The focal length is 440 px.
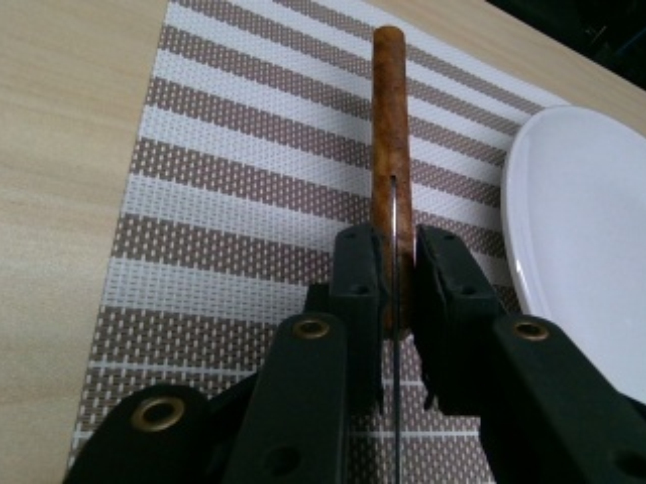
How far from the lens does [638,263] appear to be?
0.601ft

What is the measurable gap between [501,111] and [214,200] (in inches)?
5.96

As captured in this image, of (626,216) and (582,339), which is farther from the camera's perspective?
(626,216)

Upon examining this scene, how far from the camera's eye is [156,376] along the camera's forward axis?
91 mm

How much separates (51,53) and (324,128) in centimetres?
7.6

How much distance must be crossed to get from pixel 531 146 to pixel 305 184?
0.324 feet

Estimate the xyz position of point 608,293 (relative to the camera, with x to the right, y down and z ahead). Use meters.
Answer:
(0.113, 0.020, 0.164)

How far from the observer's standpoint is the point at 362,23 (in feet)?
0.605

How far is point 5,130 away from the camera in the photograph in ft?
0.333

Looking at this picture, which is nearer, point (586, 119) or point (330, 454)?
point (330, 454)

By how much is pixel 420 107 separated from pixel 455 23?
3.33 inches

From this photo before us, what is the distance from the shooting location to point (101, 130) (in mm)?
111

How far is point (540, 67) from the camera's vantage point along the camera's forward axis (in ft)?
0.815

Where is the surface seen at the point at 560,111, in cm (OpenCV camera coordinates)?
(10.6, -5.8, 18.7)

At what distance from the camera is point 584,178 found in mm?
191

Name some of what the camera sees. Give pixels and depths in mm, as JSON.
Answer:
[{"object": "placemat", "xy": [235, 182], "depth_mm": 120}, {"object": "white plate", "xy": [618, 263], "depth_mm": 176}, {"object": "knife", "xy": [390, 152], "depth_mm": 104}]

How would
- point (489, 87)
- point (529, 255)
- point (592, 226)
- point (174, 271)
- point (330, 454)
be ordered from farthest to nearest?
point (489, 87)
point (592, 226)
point (529, 255)
point (174, 271)
point (330, 454)

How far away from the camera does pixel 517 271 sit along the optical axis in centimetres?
12.7
